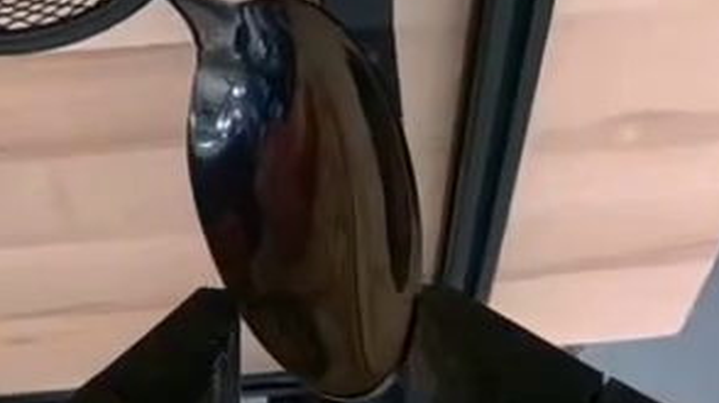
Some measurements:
From where the camera sits, does the surface at (634, 294) lie nearer than the surface at (6, 123)? Answer yes or no.
=> No.
Say how much deeper the surface at (583, 294) sits than the surface at (358, 145). Reply in plain English.
=> Close to 25.6cm.
At what distance from the camera does the surface at (397, 179) appear? Reply in plain English.
=> Somewhere near 10.4cm.
Please report the distance between the lens and the surface at (150, 125). Reply in plain English.
=> Depth: 27.3cm.
What's the camera's distance to the surface at (568, 125)? Reply in plain English.
=> The depth is 29.2cm.
